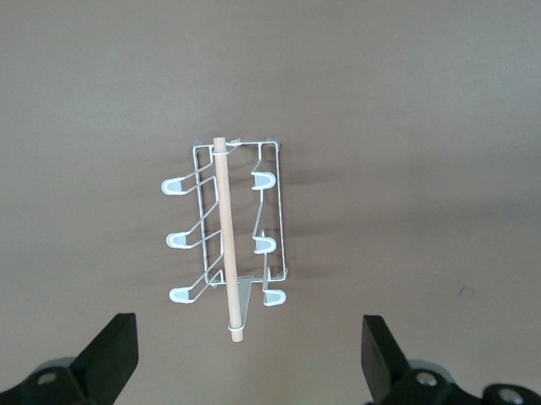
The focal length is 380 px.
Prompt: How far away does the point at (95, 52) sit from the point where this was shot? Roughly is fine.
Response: The point at (95, 52) has a depth from the camera of 23 inches.

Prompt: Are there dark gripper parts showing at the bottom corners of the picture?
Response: Yes, a dark gripper finger shows in each bottom corner.

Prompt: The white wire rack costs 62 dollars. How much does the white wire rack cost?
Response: 62 dollars

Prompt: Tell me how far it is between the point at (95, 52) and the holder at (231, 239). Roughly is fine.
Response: The straight-line distance between the point at (95, 52) and the holder at (231, 239) is 15 inches.

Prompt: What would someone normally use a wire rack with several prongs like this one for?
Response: Holding or hanging small items

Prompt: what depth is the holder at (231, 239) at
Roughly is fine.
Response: The holder at (231, 239) has a depth from the camera of 18 inches.

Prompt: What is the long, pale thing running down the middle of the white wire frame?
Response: A wooden rod

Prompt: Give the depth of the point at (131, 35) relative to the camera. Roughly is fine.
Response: The depth of the point at (131, 35) is 23 inches.

